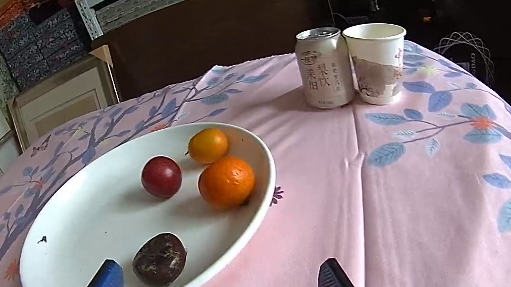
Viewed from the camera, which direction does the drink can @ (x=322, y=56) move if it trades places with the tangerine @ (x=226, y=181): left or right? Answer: left
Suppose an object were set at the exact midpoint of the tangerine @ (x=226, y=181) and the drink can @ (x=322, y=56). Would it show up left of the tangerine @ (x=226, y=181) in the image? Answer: no
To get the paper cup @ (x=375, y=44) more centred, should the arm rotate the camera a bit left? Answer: no
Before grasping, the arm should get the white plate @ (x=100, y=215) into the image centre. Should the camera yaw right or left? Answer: left
